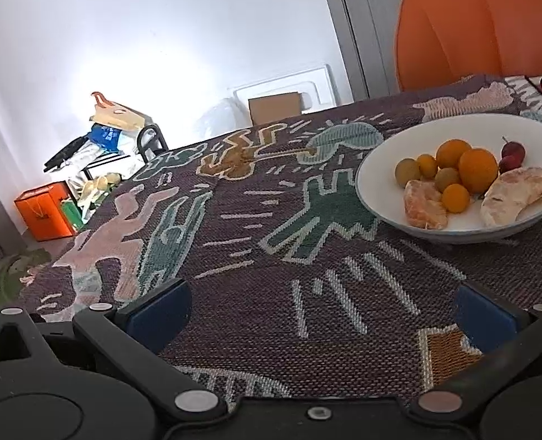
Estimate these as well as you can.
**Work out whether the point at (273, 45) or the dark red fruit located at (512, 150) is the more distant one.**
The point at (273, 45).

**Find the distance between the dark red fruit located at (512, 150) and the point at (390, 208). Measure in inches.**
~5.5 in.

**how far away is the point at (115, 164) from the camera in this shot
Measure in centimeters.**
~205.1 cm.

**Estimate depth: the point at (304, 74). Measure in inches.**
~70.1 in.

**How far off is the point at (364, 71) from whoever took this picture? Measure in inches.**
~68.3 in.

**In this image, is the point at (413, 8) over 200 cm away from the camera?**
Nope.

